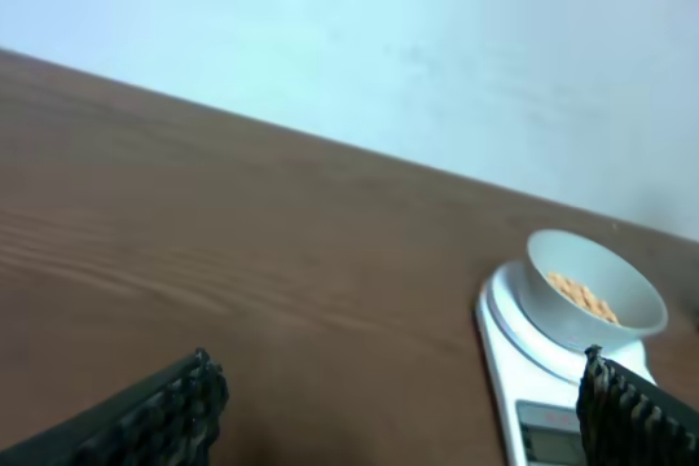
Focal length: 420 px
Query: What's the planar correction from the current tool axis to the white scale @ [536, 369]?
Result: 9.8 centimetres right and 15.9 centimetres down.
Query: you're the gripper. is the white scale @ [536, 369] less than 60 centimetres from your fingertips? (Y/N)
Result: Y.
